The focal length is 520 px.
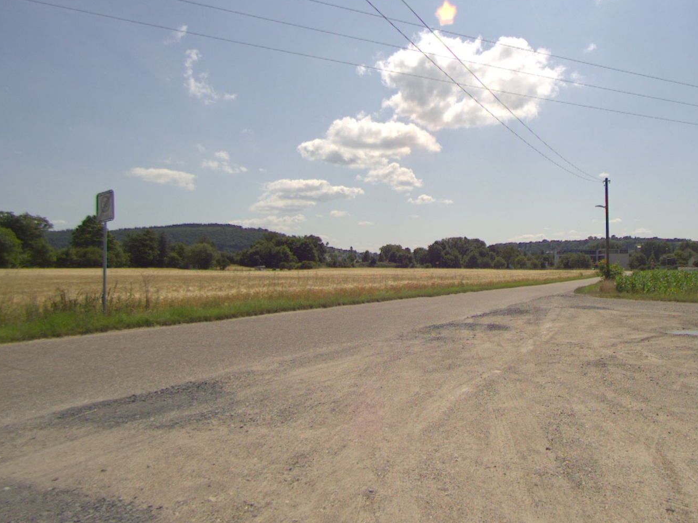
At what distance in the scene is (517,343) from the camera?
31.0 feet

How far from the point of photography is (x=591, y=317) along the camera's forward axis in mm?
13522

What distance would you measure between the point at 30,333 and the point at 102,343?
198cm

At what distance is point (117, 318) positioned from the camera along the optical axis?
448 inches

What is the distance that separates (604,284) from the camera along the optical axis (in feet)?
81.7

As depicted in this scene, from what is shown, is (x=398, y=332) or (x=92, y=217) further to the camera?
(x=92, y=217)

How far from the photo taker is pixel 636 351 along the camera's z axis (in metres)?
8.58

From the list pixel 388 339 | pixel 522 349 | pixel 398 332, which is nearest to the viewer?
pixel 522 349

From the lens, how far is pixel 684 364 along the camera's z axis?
24.5 ft

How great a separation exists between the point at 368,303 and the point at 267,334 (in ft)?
23.1

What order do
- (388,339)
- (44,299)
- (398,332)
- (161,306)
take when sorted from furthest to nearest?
(161,306) → (44,299) → (398,332) → (388,339)

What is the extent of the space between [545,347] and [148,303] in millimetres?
10063

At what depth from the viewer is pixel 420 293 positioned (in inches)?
862

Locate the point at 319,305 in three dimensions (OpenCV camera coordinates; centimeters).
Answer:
(-87, 130, 1625)

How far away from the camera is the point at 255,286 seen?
17.4 metres

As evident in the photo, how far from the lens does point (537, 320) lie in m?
12.9

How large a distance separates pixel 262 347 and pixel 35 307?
5.98 meters

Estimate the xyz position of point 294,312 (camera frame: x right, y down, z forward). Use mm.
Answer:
(-1406, 1297, 14061)

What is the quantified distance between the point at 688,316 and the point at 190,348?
42.6 feet

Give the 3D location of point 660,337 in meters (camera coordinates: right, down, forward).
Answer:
(6.38, 1.50, 9.97)

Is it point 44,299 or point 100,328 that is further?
point 44,299

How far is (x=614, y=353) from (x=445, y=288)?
1734cm

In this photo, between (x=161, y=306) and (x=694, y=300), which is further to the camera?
(x=694, y=300)
